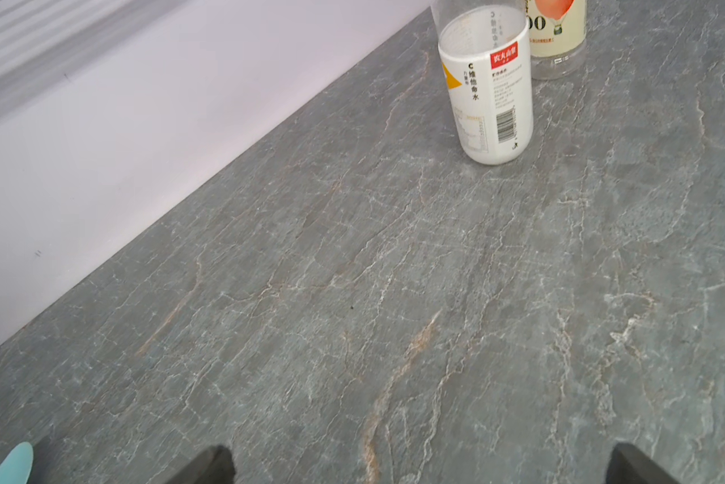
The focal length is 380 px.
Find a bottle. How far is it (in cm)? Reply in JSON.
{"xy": [479, 17], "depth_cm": 26.9}
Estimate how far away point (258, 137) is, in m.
0.581
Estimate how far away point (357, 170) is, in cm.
41.6
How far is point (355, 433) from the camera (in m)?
0.241
